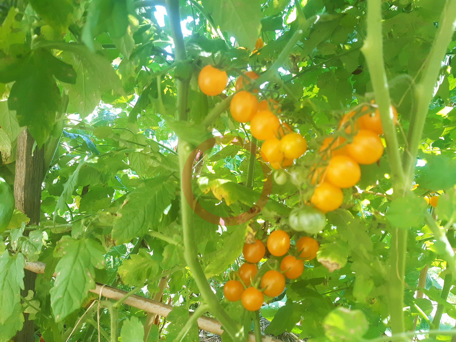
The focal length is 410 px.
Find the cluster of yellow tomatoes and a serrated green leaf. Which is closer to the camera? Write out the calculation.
Cluster of yellow tomatoes: pixel (257, 118), depth ≈ 32.5 cm
Serrated green leaf: pixel (74, 273), depth ≈ 41.0 cm
Depths: 32.5 < 41.0
Closer: cluster of yellow tomatoes
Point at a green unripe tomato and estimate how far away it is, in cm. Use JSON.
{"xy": [307, 220], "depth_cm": 30.2}
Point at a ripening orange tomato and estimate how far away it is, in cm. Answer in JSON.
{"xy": [375, 120], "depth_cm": 29.7}
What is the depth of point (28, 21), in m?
0.41
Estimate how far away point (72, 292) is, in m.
0.40
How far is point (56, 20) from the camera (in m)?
0.39
